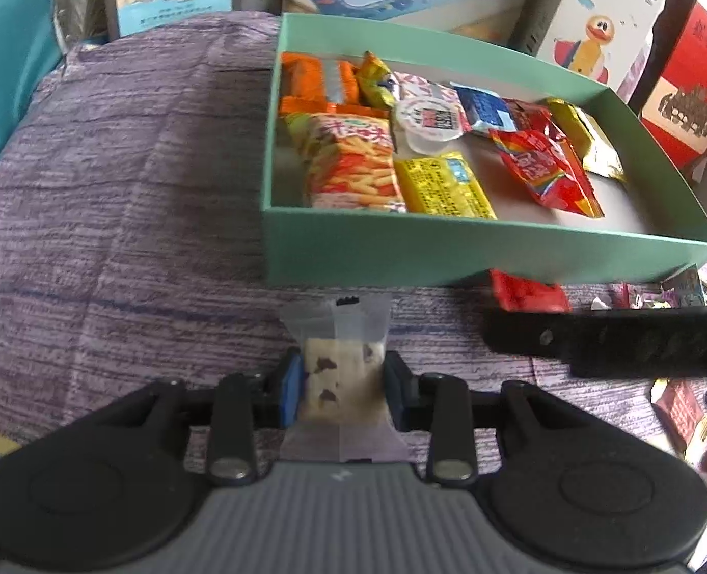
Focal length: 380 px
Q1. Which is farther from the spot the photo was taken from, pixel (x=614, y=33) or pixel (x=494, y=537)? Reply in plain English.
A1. Depth comparison of pixel (x=614, y=33) and pixel (x=494, y=537): the farther is pixel (x=614, y=33).

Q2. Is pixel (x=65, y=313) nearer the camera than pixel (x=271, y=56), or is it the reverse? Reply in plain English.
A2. Between pixel (x=271, y=56) and pixel (x=65, y=313), the nearer to the camera turns out to be pixel (x=65, y=313).

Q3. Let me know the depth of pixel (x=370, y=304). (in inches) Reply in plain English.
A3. The depth of pixel (x=370, y=304) is 6.0 inches.

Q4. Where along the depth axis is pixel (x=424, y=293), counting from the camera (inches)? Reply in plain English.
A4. From the viewpoint of this photo, pixel (x=424, y=293) is 7.9 inches away.

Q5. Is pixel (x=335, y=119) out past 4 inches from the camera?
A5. yep

